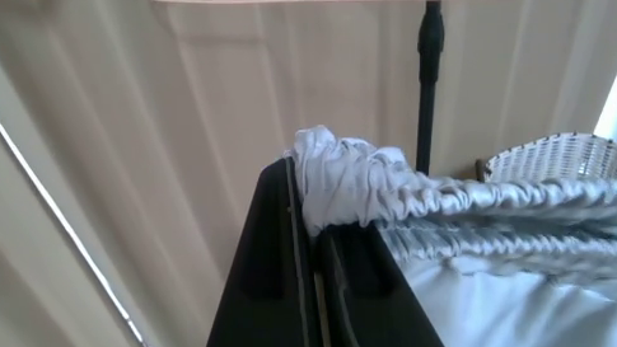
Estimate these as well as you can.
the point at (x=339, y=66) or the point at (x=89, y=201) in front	the point at (x=89, y=201)
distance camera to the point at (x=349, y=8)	74 centimeters
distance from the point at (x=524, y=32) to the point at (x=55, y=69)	91 centimeters
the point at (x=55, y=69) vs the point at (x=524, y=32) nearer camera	the point at (x=55, y=69)
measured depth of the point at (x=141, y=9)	55 centimeters
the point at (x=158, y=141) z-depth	65 centimeters
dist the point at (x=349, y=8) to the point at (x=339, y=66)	10 centimeters
